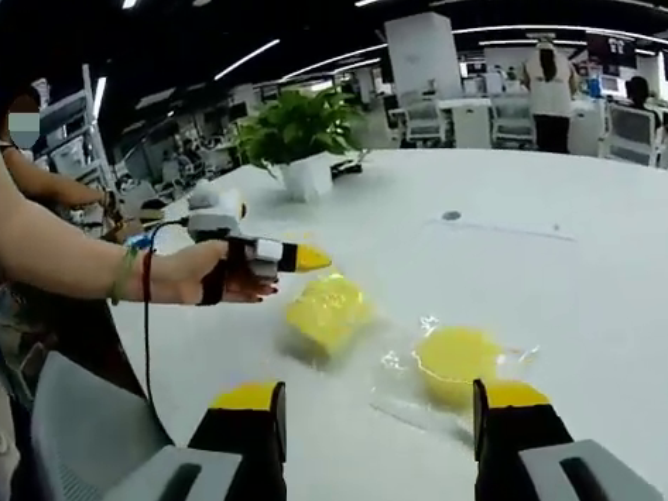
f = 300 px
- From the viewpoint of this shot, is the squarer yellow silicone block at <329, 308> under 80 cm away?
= Yes
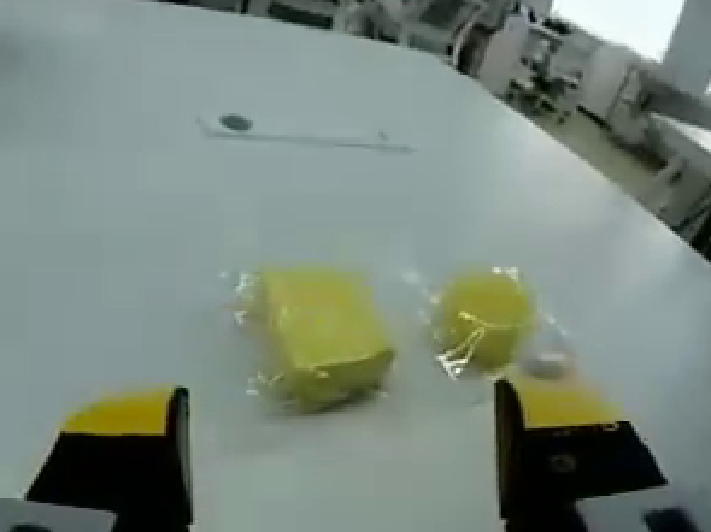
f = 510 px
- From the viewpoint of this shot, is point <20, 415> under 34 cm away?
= Yes
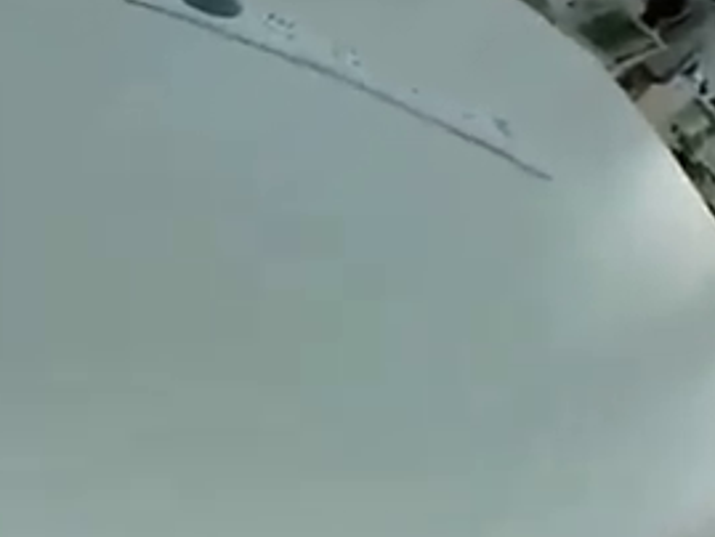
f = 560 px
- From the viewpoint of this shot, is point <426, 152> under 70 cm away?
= Yes
